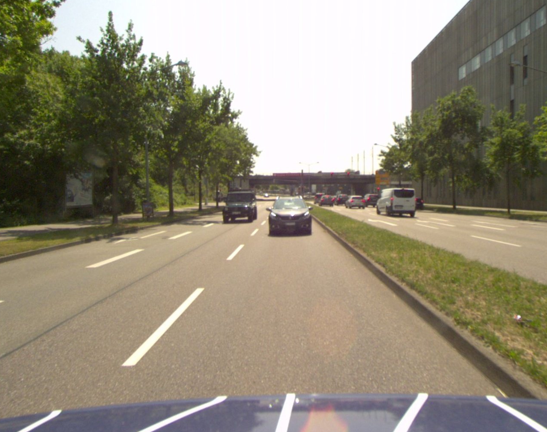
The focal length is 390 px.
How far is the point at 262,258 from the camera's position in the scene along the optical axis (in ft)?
34.1

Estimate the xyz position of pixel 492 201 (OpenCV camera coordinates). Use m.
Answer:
(25.80, -1.69, 44.73)

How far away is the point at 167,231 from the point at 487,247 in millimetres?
14485

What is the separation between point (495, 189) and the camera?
144 ft

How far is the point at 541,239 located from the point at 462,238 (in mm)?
2924

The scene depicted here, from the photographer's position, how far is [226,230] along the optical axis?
19.4 m

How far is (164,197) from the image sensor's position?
168 ft

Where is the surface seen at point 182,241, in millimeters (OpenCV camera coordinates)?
(-3463, 946, 15254)

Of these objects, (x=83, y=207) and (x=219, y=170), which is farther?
(x=219, y=170)

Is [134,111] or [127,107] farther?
[134,111]

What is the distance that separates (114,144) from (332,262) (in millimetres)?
14726

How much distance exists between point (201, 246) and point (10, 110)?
24.1ft

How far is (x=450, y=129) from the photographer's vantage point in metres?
36.2

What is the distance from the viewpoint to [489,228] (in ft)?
60.8

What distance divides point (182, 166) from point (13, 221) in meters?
15.4

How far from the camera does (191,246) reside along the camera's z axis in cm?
1346

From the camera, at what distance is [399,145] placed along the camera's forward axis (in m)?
49.2

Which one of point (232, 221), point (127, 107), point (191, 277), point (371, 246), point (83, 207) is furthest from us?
point (83, 207)

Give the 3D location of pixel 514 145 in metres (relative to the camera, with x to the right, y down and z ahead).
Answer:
(17.60, -5.14, 27.52)

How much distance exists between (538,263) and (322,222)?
11988 mm

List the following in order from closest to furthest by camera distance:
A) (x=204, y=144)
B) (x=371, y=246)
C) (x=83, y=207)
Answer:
(x=371, y=246)
(x=83, y=207)
(x=204, y=144)

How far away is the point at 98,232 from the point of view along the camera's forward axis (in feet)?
59.5

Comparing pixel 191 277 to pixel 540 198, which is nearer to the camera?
pixel 191 277
